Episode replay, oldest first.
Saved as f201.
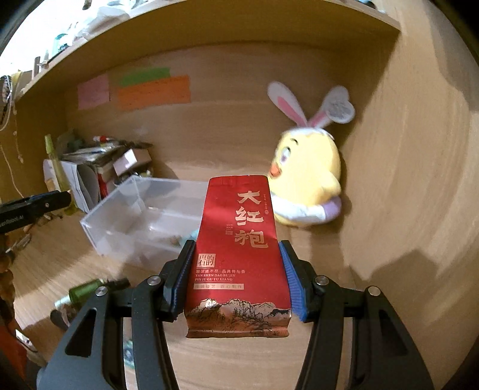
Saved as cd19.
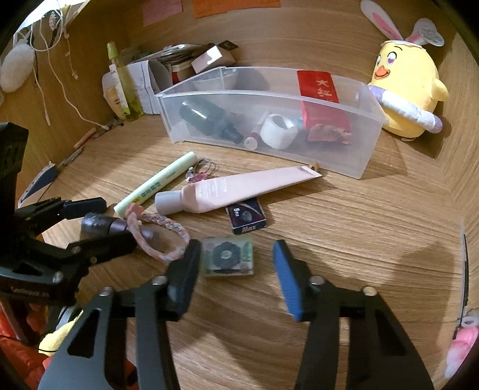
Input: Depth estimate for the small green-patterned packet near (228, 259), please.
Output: About 11.4 cm.
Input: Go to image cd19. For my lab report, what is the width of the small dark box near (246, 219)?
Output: About 2.7 cm.
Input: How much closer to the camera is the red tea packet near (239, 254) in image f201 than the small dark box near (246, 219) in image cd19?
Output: 4.1 cm.
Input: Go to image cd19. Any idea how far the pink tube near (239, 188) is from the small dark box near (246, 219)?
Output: About 2.7 cm.
